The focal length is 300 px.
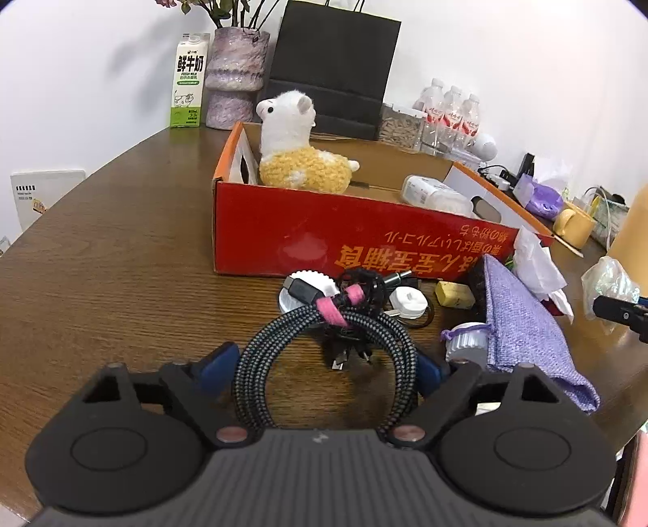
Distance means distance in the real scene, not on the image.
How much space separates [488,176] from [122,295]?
86.1 centimetres

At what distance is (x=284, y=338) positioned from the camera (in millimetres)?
141

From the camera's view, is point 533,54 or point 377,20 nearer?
point 377,20

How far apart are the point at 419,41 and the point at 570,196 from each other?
791 mm

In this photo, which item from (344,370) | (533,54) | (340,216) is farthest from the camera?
(533,54)

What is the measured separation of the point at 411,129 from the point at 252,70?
0.386m

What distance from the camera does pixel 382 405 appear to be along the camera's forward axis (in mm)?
156

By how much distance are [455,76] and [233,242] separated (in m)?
0.800

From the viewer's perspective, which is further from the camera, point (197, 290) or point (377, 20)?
point (377, 20)

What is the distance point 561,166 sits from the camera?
0.571m

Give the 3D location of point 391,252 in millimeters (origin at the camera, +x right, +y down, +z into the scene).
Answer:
(52, -14, 223)

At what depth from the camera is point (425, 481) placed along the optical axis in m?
0.044

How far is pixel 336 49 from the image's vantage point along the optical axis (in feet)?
1.700

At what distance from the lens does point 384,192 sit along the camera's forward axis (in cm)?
42.7

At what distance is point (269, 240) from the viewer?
0.654 feet

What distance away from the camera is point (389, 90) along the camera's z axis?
0.671m

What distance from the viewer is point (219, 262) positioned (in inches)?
8.05

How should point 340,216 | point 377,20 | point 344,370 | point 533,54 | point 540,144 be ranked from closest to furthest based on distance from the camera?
point 344,370, point 340,216, point 377,20, point 533,54, point 540,144

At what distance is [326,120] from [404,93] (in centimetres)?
25.7

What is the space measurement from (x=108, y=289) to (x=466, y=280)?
30.0cm

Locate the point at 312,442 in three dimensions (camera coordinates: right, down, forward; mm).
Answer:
(-2, 36, 57)

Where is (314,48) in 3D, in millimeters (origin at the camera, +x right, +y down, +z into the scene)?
(-14, -471, 515)

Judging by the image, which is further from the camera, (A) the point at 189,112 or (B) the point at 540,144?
(B) the point at 540,144
